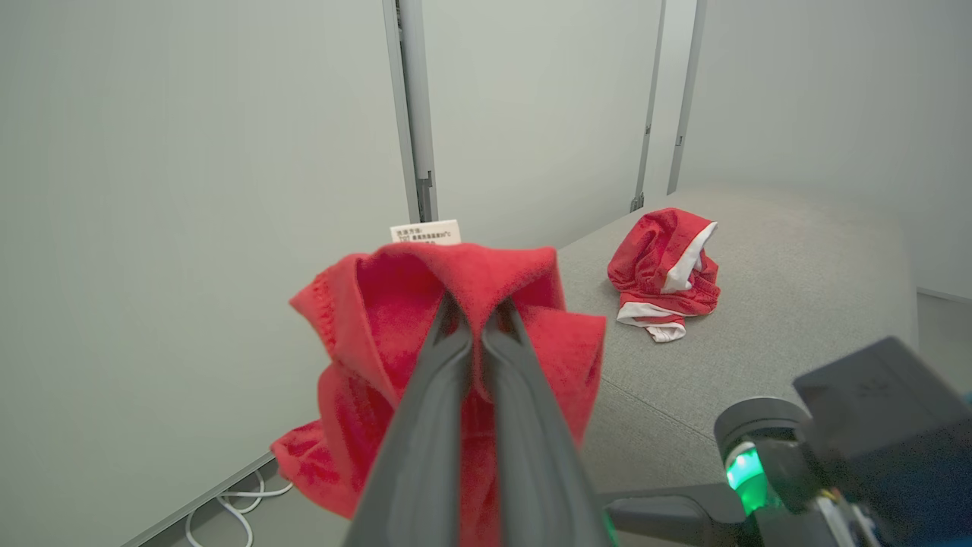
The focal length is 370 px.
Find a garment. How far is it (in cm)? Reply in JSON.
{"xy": [663, 270], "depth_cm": 44.4}
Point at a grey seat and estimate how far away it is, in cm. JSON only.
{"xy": [818, 297], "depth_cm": 51.1}
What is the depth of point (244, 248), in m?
0.540
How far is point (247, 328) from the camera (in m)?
0.574
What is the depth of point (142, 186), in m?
0.435
